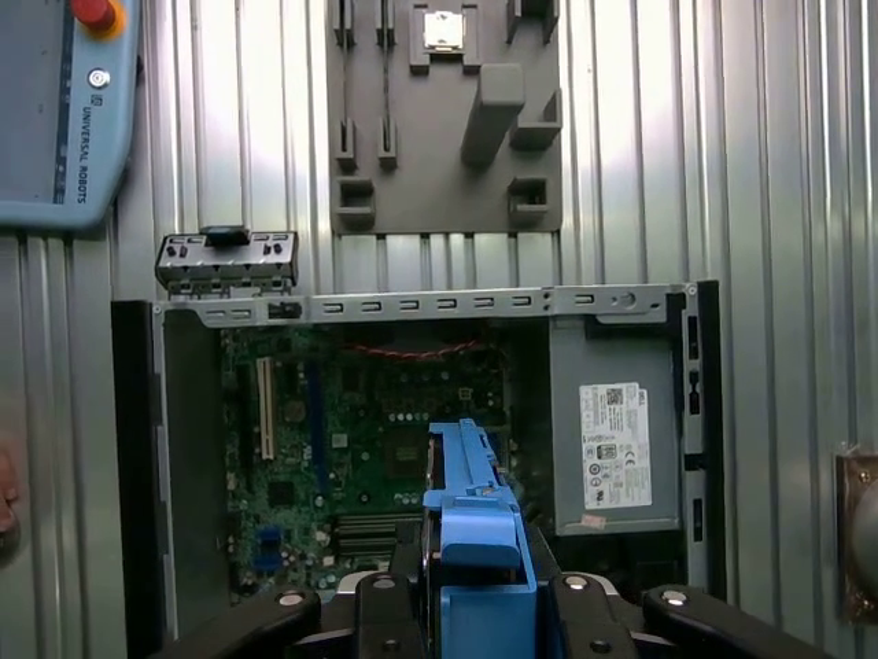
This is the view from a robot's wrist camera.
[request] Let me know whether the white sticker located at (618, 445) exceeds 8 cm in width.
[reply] no
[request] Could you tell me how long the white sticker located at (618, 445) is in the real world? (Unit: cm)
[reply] about 7.8 cm
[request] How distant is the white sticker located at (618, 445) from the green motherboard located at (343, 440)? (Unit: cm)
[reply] about 23.6 cm
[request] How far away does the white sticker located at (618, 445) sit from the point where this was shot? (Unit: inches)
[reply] about 13.3 in
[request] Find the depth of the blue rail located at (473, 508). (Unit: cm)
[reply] about 13.1 cm
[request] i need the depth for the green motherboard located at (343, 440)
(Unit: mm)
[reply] about 470 mm
